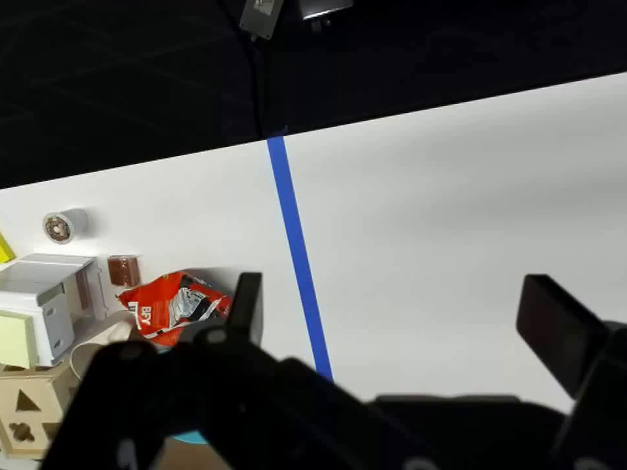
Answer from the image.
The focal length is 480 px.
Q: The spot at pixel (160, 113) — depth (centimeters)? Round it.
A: Around 156 centimeters.
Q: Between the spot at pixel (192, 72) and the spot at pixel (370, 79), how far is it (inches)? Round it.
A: About 22 inches, straight-line.
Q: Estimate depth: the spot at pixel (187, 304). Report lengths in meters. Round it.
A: It's 0.66 meters away.
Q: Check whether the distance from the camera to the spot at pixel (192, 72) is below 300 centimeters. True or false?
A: true
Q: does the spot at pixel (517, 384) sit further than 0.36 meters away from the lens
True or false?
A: true
